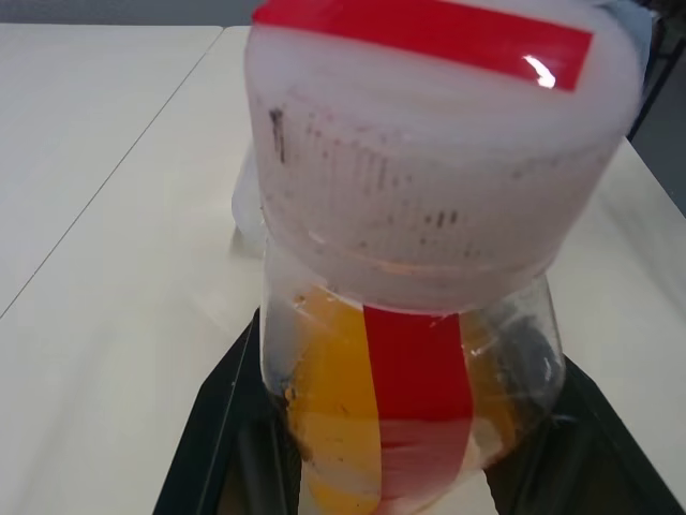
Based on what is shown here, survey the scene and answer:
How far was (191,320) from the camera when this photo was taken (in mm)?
219

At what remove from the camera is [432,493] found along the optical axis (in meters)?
0.072

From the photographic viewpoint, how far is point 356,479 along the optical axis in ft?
0.224

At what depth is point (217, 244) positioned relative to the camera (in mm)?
255

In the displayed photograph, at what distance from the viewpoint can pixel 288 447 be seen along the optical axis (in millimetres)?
65

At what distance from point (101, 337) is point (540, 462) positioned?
21.4 cm

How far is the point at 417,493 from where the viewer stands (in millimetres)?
71

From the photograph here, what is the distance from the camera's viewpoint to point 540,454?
6.6 centimetres

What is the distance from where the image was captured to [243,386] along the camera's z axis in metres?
0.064

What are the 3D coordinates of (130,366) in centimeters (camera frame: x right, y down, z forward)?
(-10.2, 5.1, 20.2)

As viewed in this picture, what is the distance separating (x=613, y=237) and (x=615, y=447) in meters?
0.233

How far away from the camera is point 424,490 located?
71 mm

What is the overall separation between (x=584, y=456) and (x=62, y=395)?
0.212 metres

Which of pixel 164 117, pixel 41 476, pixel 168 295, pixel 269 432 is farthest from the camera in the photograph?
pixel 164 117

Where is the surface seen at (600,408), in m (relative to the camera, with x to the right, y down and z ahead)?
(0.040, 0.023, 0.065)

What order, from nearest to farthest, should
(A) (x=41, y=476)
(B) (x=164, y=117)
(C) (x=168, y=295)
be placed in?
1. (A) (x=41, y=476)
2. (C) (x=168, y=295)
3. (B) (x=164, y=117)

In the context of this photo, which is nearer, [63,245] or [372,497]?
[372,497]

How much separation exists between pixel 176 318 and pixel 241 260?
0.049 metres

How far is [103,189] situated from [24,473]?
19.2 centimetres

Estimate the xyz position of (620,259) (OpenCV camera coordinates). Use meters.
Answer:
(0.161, -0.001, 0.241)

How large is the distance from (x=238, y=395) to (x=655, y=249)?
279 millimetres

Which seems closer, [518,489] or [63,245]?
[518,489]

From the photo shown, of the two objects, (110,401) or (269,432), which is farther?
(110,401)
